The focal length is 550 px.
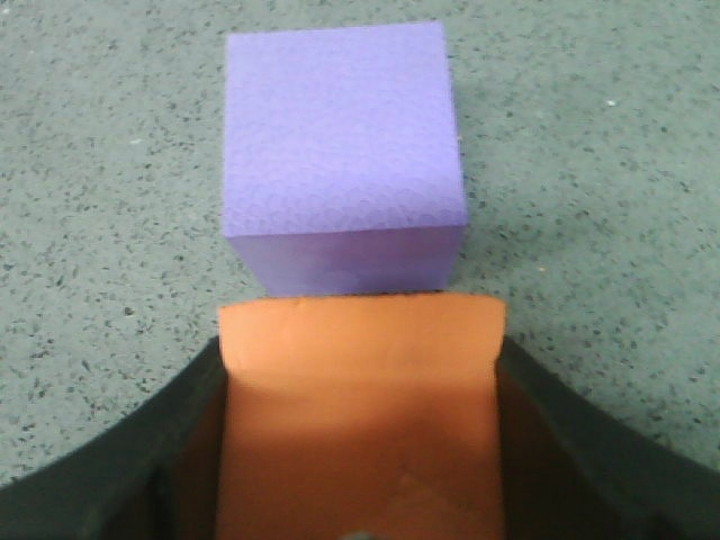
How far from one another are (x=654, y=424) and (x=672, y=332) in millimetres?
30

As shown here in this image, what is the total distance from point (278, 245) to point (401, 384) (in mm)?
55

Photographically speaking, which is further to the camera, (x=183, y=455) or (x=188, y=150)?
(x=188, y=150)

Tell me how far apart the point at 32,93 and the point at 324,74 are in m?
0.145

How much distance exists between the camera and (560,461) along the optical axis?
0.077 m

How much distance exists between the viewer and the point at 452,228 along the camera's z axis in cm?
13.5

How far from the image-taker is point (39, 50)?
0.232 meters

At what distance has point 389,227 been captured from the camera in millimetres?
133

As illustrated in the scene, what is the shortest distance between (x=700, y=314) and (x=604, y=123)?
2.97 inches

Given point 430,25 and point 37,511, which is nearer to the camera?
point 37,511

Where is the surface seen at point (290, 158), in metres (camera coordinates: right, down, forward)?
(-0.018, -0.022, 0.141)

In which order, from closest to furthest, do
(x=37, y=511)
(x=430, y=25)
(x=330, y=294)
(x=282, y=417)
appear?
(x=37, y=511) < (x=282, y=417) < (x=430, y=25) < (x=330, y=294)

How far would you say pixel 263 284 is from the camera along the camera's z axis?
0.175 metres

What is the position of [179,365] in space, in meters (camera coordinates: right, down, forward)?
(-0.060, 0.040, 0.184)

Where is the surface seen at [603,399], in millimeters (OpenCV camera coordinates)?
(76, 48, 173)

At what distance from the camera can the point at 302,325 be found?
0.102m

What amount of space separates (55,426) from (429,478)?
5.43 inches

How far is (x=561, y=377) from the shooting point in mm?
176

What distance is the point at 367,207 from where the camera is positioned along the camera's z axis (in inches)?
5.32

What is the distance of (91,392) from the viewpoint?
0.182m

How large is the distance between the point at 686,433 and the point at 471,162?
111mm

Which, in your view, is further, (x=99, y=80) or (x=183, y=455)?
(x=99, y=80)

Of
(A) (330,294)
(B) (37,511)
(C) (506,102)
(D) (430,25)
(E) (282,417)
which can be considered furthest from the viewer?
(C) (506,102)
